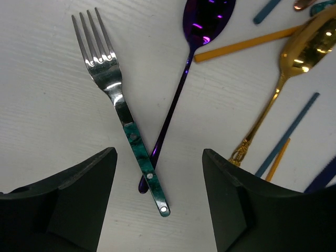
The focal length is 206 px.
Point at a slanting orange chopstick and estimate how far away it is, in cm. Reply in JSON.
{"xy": [247, 44], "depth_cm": 18.7}
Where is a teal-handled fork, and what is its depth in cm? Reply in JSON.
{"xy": [114, 92], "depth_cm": 17.0}
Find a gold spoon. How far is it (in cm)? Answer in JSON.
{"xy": [303, 52], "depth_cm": 18.0}
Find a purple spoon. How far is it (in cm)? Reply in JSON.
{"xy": [202, 23], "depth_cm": 16.1}
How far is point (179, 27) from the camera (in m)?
0.175
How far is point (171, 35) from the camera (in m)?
0.177
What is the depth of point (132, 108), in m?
0.191
